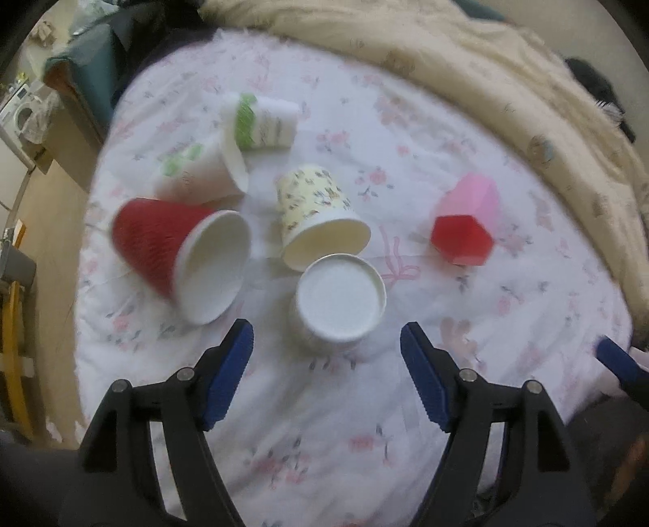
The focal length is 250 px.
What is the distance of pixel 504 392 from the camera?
0.062 metres

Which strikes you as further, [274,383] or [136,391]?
[274,383]

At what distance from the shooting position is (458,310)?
21.3 centimetres

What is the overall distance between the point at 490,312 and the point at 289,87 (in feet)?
1.364

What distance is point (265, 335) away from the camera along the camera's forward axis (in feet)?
0.635

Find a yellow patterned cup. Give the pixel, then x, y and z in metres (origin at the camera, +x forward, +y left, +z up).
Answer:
(319, 215), at (0.165, 0.005, 0.030)

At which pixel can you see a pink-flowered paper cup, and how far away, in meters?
(339, 302), 0.143 meters

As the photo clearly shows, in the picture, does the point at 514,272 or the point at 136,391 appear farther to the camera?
the point at 514,272

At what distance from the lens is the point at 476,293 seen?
221mm

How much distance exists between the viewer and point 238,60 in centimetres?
34.8

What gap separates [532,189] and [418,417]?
35.3cm

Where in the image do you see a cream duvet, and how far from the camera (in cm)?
(487, 81), 27.3 cm

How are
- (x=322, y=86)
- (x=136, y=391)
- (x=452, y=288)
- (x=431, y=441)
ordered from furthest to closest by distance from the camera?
(x=322, y=86) → (x=452, y=288) → (x=431, y=441) → (x=136, y=391)

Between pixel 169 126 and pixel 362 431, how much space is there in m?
0.434

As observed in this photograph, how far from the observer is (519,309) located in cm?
21.3

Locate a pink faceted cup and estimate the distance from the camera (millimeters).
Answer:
[467, 221], 190 millimeters

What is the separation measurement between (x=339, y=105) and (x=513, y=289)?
13.17 inches

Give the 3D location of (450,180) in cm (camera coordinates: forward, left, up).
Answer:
(27.4, -15.6, 10.0)

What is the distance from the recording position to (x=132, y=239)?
0.483ft

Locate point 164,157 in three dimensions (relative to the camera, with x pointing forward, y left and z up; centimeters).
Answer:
(25.3, 21.0, 13.3)

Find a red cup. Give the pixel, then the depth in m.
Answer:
[179,253], 0.127 m

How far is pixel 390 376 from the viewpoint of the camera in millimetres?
188
